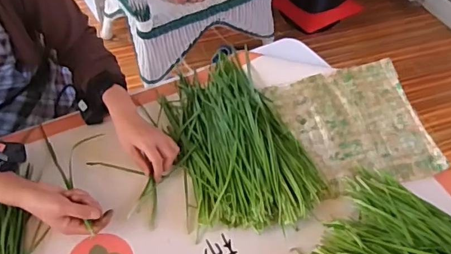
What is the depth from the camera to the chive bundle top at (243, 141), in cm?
78.9
